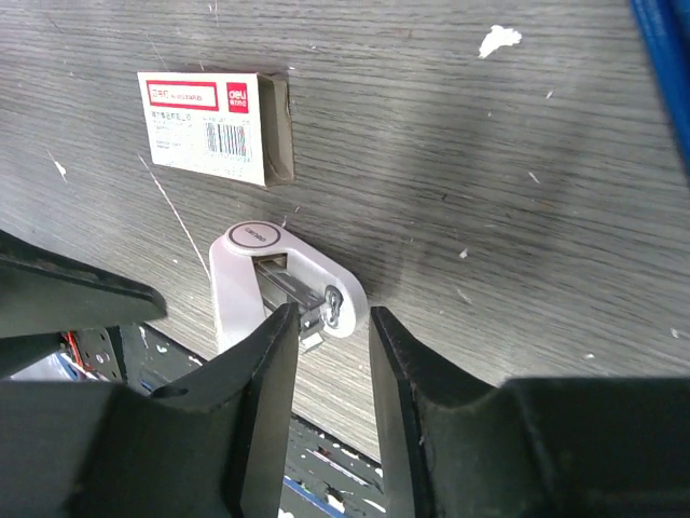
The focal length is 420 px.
### What's the range from the camera to the surface at (199, 26)?
[A] 21mm [B] 82mm [C] 163mm [D] 42mm
C

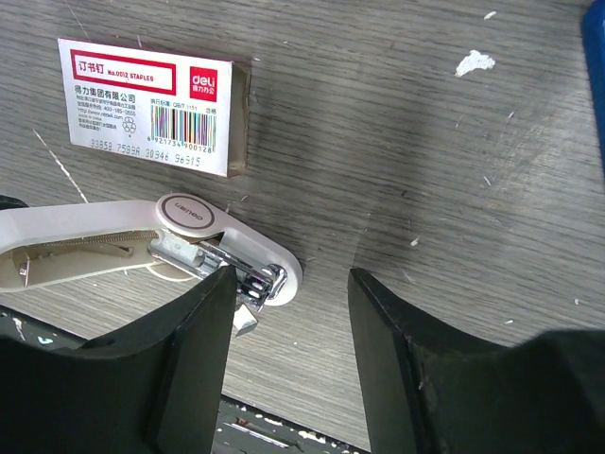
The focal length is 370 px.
### What's the range from the camera to the surface at (226, 156)?
[A] 128mm [B] 77mm
A

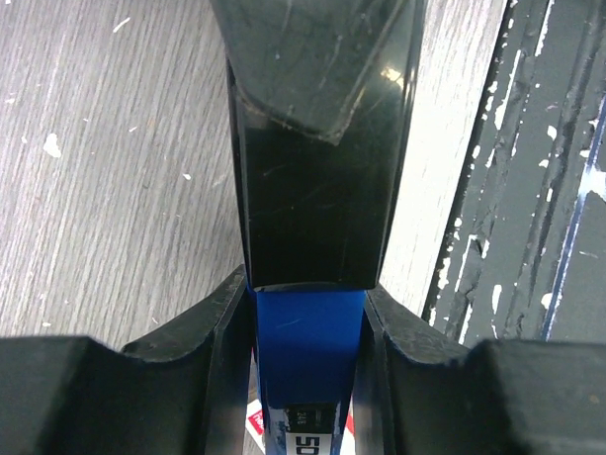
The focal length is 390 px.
### What's the range from the camera to the surface at (461, 136)?
[A] 340mm [B] 192mm [C] 601mm
B

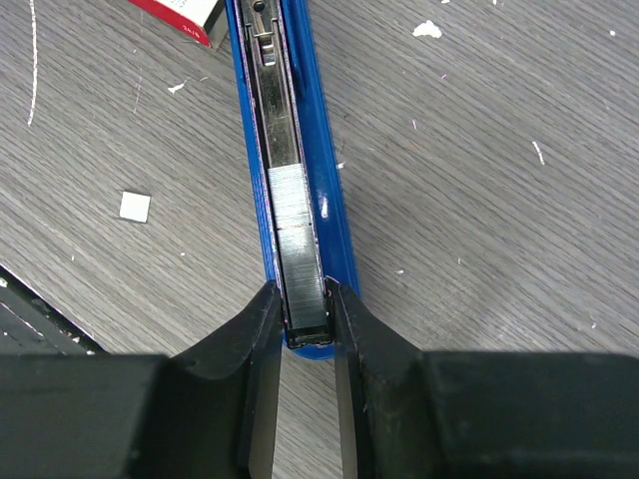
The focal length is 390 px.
### What's the range from the camera to the surface at (294, 323)?
[A] 133mm [B] 357mm [C] 218mm
A

